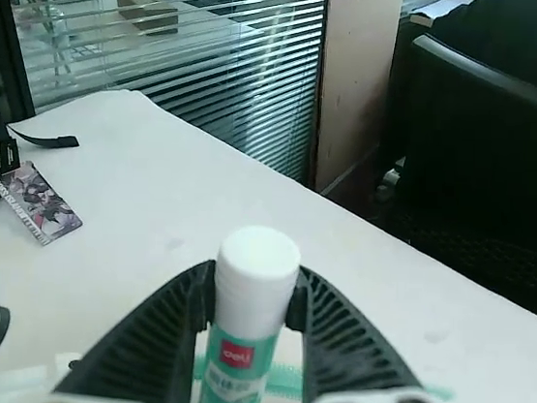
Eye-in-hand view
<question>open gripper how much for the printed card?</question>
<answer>1.7 inches</answer>
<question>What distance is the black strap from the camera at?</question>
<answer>21.1 inches</answer>
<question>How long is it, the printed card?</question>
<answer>3.0 inches</answer>
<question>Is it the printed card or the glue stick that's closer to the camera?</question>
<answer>the glue stick</answer>
